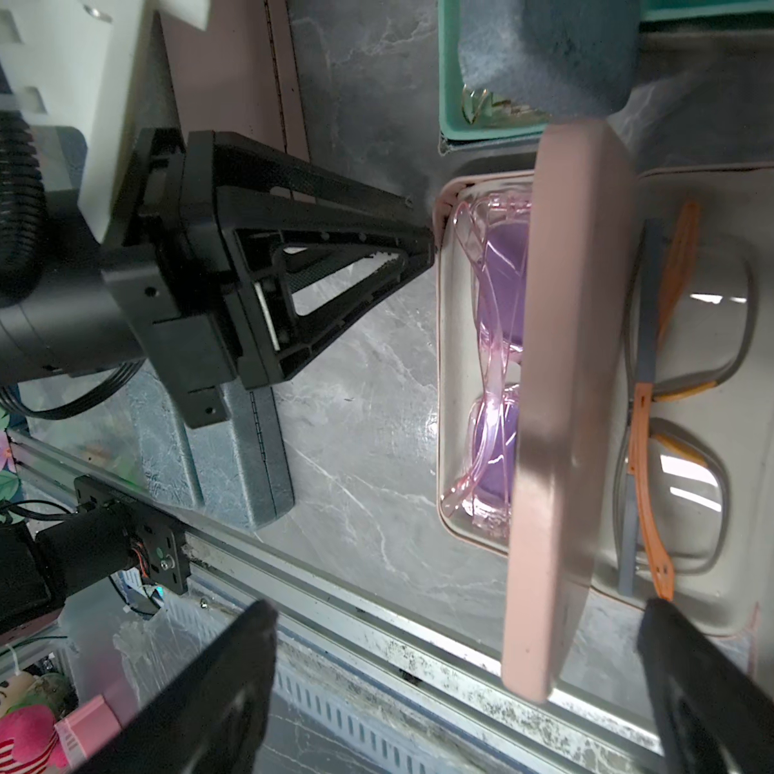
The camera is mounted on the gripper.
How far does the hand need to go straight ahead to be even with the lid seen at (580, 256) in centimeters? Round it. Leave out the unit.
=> 4
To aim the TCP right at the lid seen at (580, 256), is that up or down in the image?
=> up
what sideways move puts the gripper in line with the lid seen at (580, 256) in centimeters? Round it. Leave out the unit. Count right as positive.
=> +3
